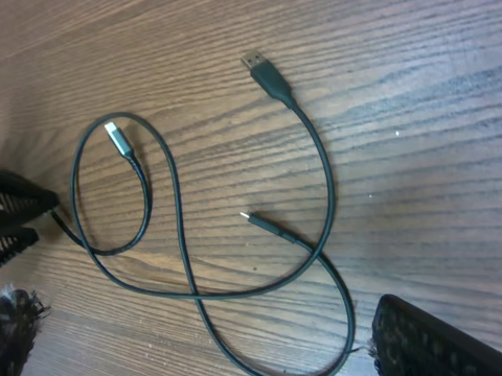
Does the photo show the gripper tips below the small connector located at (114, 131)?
Yes.
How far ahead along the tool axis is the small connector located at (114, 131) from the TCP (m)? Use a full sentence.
The fingertips would come level with the small connector located at (114, 131) after a forward move of 0.216 meters.
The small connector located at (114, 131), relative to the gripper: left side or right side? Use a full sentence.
From the hand's current position, the small connector located at (114, 131) is to the left.
